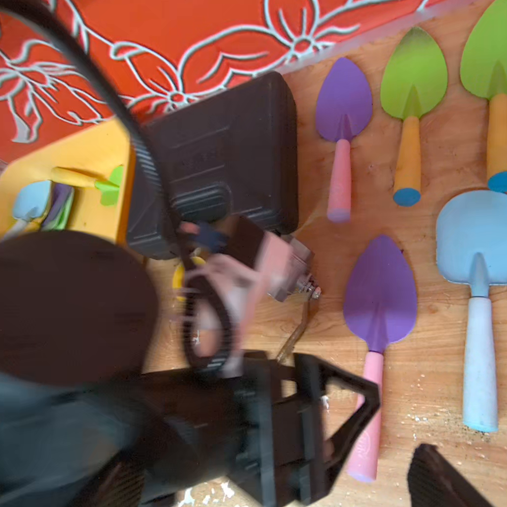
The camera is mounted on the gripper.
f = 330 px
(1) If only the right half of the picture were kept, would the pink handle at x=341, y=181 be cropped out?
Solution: no
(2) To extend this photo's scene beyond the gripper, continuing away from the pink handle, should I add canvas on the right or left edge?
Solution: left
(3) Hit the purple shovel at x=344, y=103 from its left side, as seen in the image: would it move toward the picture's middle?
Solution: no
